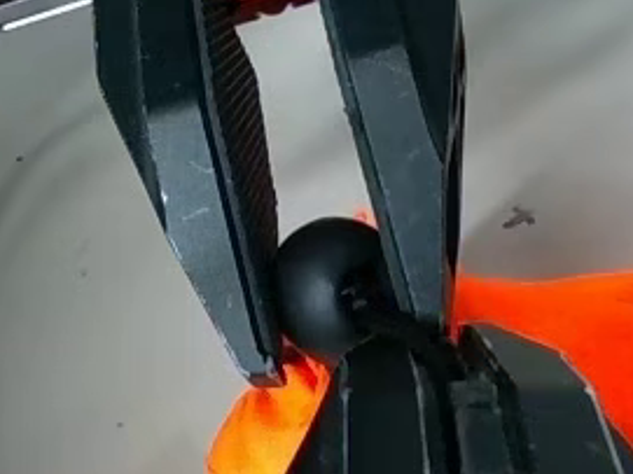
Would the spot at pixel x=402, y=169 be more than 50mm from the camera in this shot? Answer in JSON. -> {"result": true}
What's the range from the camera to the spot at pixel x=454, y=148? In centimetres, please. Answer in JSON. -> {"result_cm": 10.5}
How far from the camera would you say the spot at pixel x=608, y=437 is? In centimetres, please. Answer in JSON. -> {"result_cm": 7.0}
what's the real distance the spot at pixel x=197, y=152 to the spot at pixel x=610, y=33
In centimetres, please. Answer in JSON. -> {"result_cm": 18.7}
